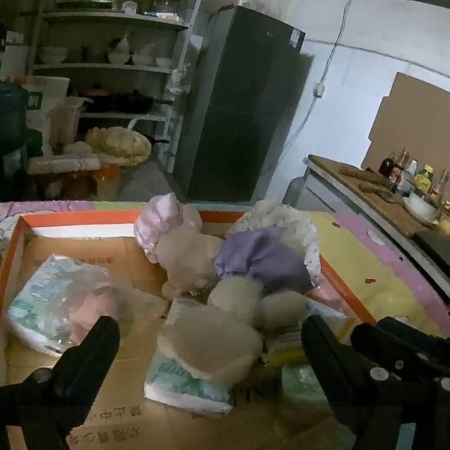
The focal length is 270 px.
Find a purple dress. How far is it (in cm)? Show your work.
Location: (238, 264)
Endpoints: (214, 263), (303, 259)
Size in the image = √((303 − 214)² + (263 − 259)²) = 89 px
Real size ≈ 5.3 cm
Distance from the camera = focal length × real size ÷ size in the image = 270 × 5.3 ÷ 89 = 16.1 cm
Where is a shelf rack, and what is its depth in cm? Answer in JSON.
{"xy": [115, 67], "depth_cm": 133.0}
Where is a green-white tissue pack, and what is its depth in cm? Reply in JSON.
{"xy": [188, 383], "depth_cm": 13.4}
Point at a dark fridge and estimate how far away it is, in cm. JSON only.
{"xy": [250, 104], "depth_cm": 165.8}
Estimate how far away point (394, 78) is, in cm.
104.8
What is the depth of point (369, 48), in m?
1.13
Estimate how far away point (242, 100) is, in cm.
161.9
